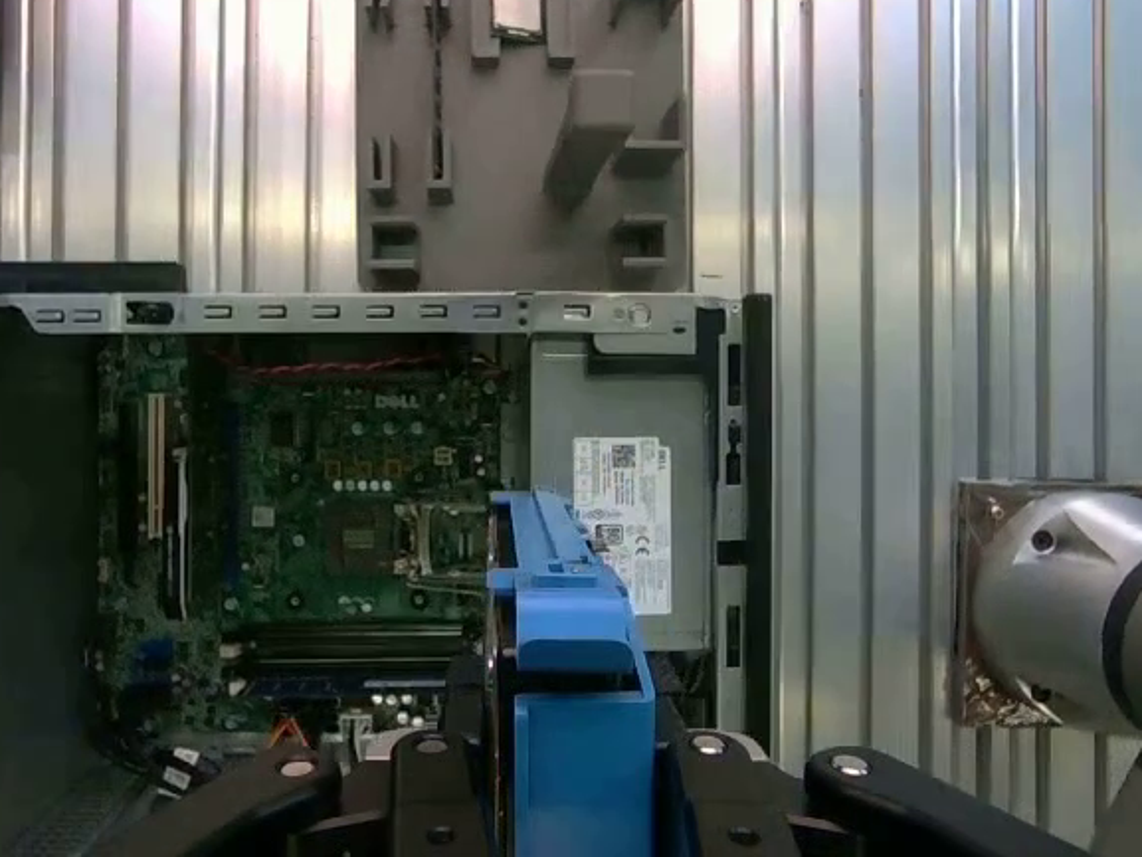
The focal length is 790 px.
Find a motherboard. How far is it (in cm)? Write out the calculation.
Location: (295, 491)
Opposite edges: (301, 718), (309, 346)
Size in pixels = √((309 − 301)² + (718 − 346)²) = 372 px
Physical size ≈ 22.1 cm
Distance from the camera = focal length × physical size / size in pixels = 790 × 22.1 / 372 = 46.9 cm
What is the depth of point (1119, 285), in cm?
51.4
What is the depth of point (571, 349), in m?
0.343
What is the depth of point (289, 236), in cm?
49.6
